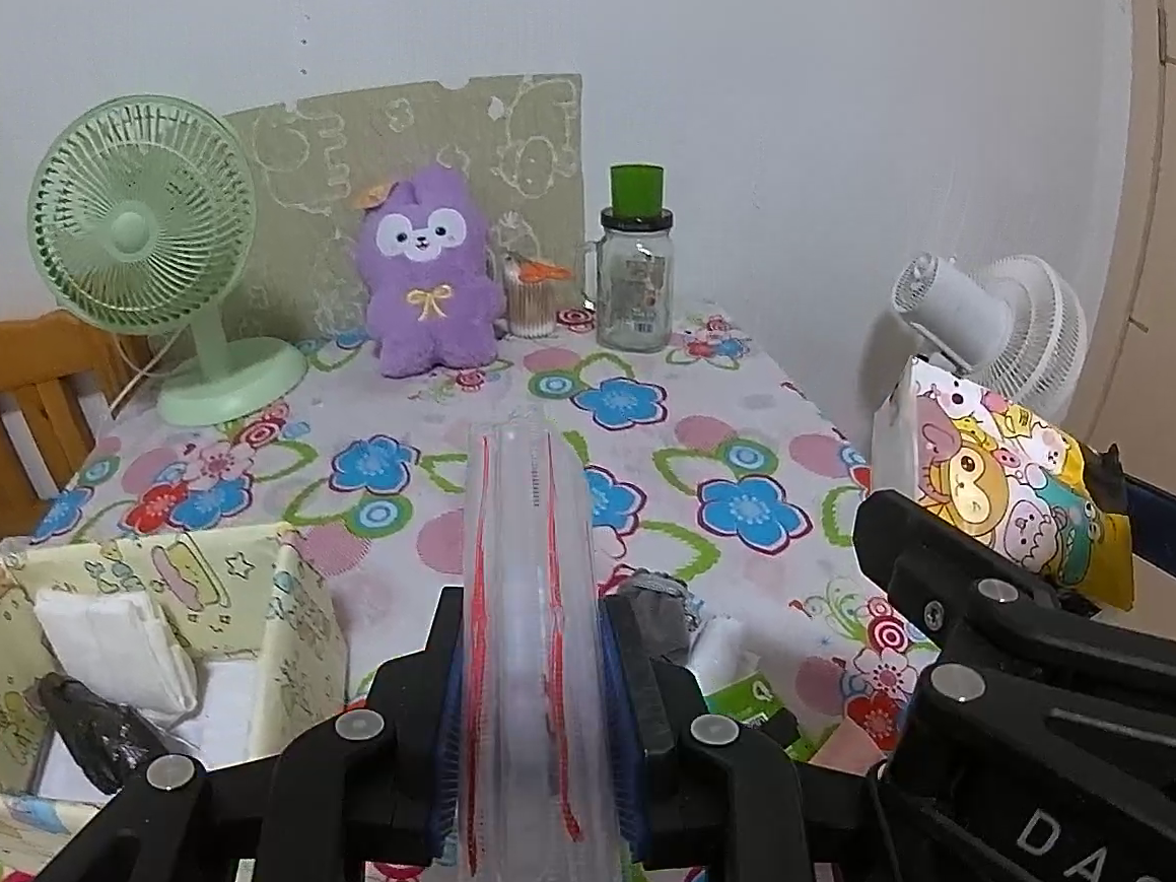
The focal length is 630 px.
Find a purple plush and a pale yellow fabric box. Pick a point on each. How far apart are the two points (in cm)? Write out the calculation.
Purple plush: at (434, 308), depth: about 58.4 cm
Pale yellow fabric box: at (231, 588), depth: about 28.0 cm
Gap across the image: about 21.1 cm
Depth gap = 58.4 - 28.0 = 30.4 cm
Straight-line distance = sqrt(gap across the image^2 + depth gap^2) = sqrt(21.1^2 + 30.4^2) = 37.0 cm
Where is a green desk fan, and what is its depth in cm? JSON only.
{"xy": [142, 212], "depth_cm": 40.3}
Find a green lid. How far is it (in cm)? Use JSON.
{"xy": [637, 185], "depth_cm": 54.6}
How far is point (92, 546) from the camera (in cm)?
26.1
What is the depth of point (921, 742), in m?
0.06
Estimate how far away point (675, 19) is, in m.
0.57
